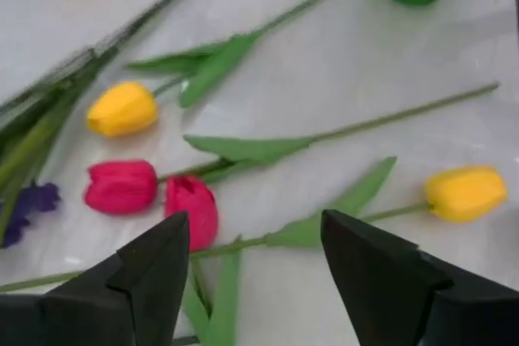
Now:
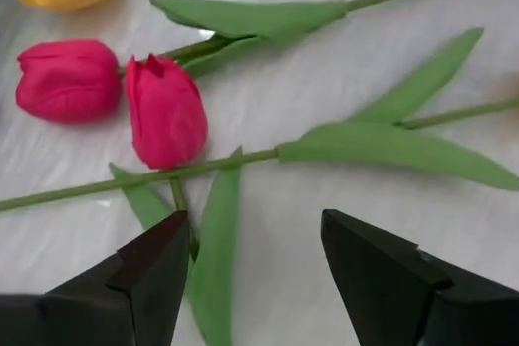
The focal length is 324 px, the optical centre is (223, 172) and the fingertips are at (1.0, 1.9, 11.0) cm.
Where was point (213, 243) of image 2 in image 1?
[222, 305]
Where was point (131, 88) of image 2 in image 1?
[171, 197]
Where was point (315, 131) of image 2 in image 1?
[290, 225]
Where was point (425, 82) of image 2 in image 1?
[362, 193]
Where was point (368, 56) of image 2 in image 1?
[324, 172]
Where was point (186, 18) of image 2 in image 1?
[205, 148]
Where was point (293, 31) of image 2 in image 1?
[275, 156]
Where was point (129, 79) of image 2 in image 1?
[168, 190]
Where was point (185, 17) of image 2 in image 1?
[204, 147]
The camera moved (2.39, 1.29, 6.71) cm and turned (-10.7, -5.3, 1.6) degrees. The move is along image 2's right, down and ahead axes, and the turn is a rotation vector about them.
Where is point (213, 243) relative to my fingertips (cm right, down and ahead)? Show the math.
Match in image 1: (222, 305)
Lens distortion: small
Without the rotation = (222, 305) rotated by (10.7, 5.3, -1.6) degrees = (254, 239)
Disparity in x = 254 - 213 = 41 px
Pixels from centre = 254 - 223 = 31 px
Depth = (focal length * move right - pixels from centre * move ahead) / disparity = (324 * 2.39 - 31 * 6.71) / 41 = (774.36 - 208.01) / 41 = 566.35 / 41 = 13.8 cm
Right of the camera = (x - centre x) * depth / focal length = (213 - 223) * 13.8 / 324 = -0.4 cm
Down from the camera = (y - centre y) * depth / focal length = (243 - 172) * 13.8 / 324 = 3.0 cm
Offset = (right, down, depth) - fingertips = (-0.4, 3.0, 13.8) - (1.0, 1.9, 11.0) = (-1.4, 1.1, 2.8) cm
Between the fingers? no
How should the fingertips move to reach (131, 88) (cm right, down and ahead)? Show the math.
Match in image 1: (171, 197)
Lens distortion: small
Without the rotation = (171, 197) rotated by (10.7, 5.3, -1.6) degrees = (201, 137)
Disparity in x = 201 - 131 = 70 px
Pixels from centre = 201 - 223 = -22 px
Depth = (focal length * move right - pixels from centre * move ahead) / disparity = (324 * 2.39 - (-22) * 6.71) / 70 = (774.36 - (-147.62)) / 70 = 921.98 / 70 = 13.2 cm
Right of the camera = (x - centre x) * depth / focal length = (131 - 223) * 13.2 / 324 = -3.7 cm
Down from the camera = (y - centre y) * depth / focal length = (88 - 172) * 13.2 / 324 = -3.4 cm
Offset = (right, down, depth) - fingertips = (-3.7, -3.4, 13.2) - (1.0, 1.9, 11.0) = (-4.7, -5.3, 2.2) cm
Between the fingers? no
